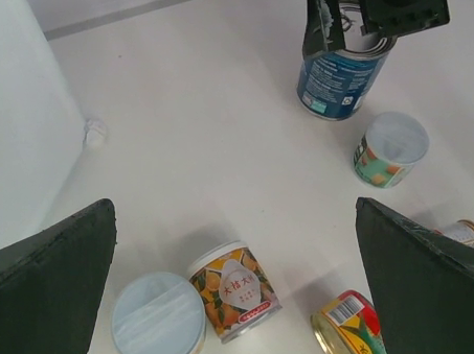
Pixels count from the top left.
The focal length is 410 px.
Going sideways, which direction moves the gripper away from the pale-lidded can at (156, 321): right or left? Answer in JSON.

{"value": "right"}

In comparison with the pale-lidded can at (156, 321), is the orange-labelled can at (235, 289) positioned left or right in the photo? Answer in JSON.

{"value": "right"}

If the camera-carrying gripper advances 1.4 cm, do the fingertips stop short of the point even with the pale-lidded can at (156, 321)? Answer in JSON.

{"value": true}

